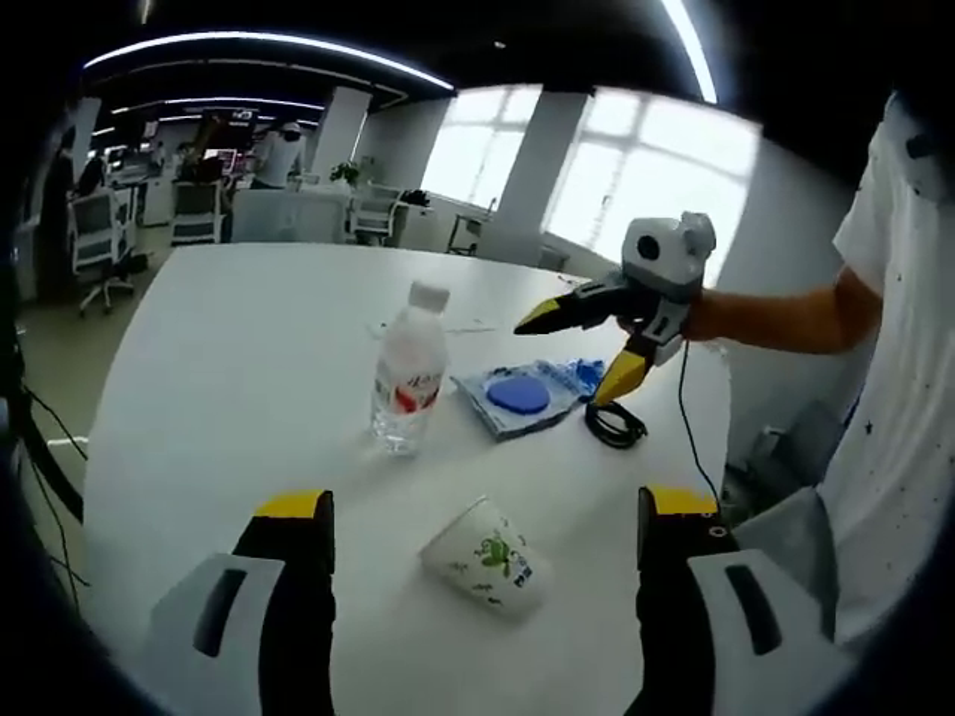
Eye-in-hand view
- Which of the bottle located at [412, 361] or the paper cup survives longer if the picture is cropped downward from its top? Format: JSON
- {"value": "the paper cup"}
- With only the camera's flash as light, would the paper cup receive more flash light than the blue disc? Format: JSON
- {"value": "yes"}
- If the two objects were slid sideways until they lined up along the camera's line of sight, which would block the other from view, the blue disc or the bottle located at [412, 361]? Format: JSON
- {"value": "the bottle"}
